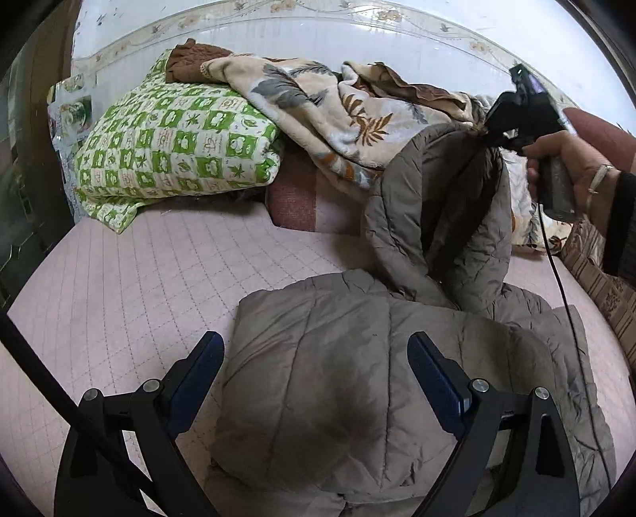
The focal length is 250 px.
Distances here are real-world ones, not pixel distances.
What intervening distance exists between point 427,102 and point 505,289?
42.0 cm

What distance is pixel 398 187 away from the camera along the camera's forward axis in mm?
295

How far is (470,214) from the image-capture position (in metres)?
0.325

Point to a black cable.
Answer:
(557, 271)

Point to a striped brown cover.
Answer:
[600,286]

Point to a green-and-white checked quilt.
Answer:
(171, 147)

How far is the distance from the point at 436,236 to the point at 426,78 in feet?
1.747

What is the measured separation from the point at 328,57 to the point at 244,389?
74.7 centimetres

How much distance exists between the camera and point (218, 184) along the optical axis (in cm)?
36.0

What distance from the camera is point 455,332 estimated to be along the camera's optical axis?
196 millimetres

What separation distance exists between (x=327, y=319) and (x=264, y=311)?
0.058m

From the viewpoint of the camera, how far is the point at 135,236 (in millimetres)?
363

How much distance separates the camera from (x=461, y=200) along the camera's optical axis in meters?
0.332

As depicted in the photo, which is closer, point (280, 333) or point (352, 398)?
point (352, 398)

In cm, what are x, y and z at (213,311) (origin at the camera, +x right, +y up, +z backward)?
(-12.8, -5.7, -28.0)

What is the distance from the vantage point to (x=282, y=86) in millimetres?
311

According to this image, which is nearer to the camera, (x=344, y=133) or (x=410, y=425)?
(x=410, y=425)

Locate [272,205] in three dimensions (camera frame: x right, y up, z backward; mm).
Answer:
(-91, 120, -480)

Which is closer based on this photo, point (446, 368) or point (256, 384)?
point (446, 368)

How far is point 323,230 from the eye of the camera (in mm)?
473

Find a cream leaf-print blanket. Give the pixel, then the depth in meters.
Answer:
(326, 115), 0.355 meters

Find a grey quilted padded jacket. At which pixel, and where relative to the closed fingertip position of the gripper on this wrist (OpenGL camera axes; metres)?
[358,378], offset (0.030, -0.047, -0.031)

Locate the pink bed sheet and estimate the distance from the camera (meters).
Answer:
(139, 278), 0.296 meters
